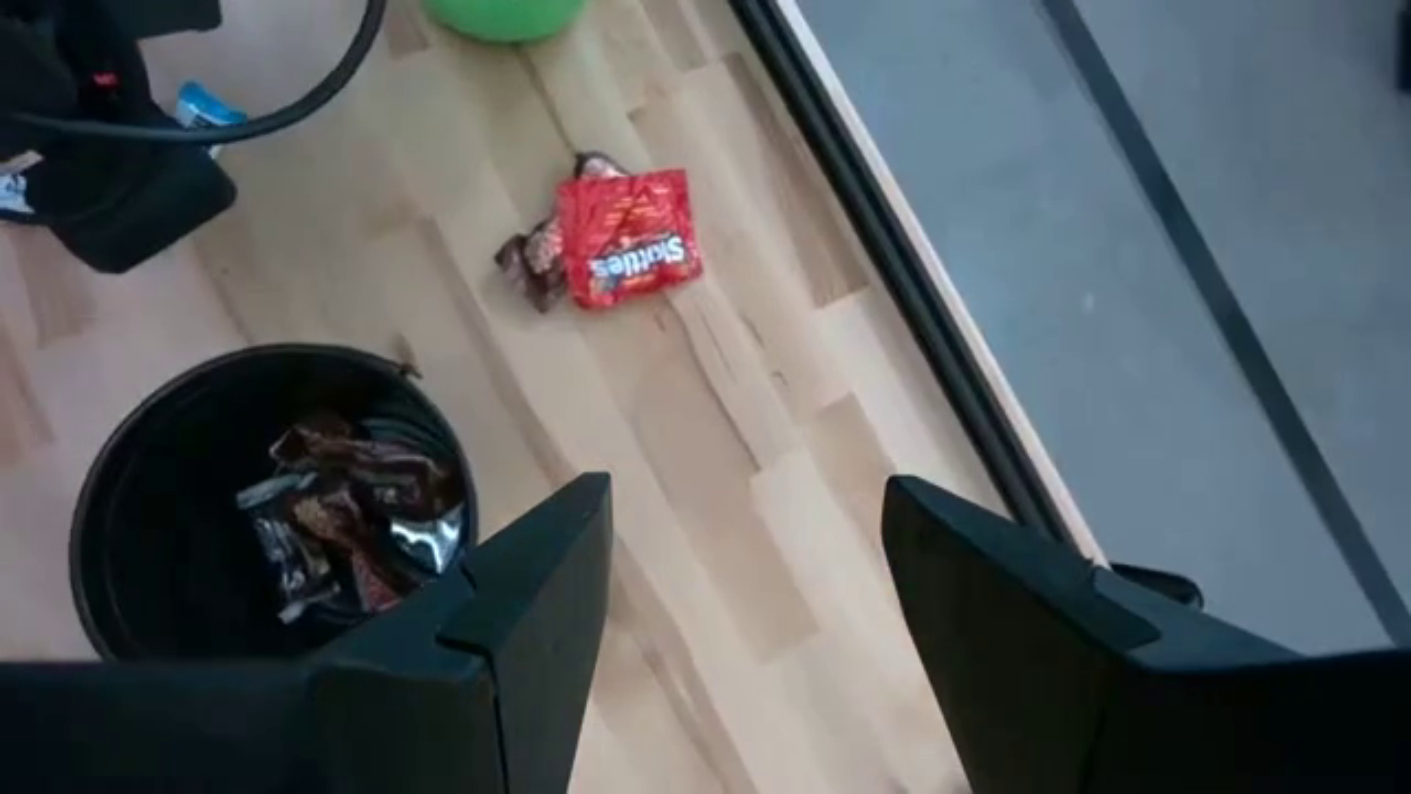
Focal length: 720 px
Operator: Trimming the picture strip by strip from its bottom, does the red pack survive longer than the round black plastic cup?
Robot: yes
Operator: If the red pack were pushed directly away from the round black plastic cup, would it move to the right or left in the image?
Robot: right
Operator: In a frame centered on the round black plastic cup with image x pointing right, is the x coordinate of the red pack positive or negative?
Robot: positive
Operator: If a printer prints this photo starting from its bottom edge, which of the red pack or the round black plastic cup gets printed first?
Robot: the round black plastic cup
